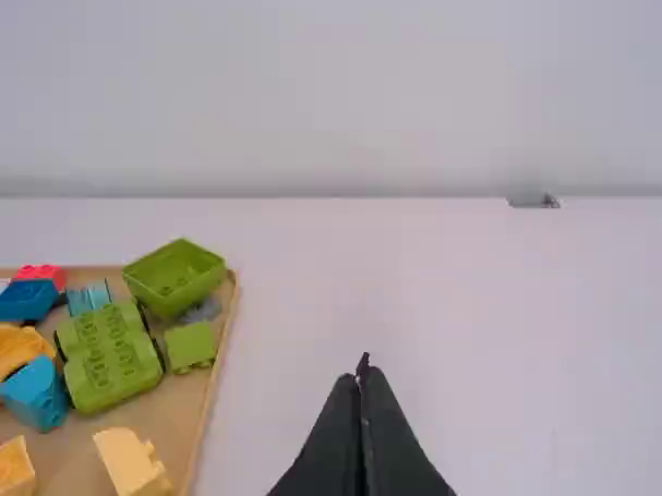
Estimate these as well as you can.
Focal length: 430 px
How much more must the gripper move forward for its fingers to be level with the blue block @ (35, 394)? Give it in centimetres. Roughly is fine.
13 centimetres
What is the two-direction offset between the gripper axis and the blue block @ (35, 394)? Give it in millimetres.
Left: 205 millimetres, down: 133 millimetres
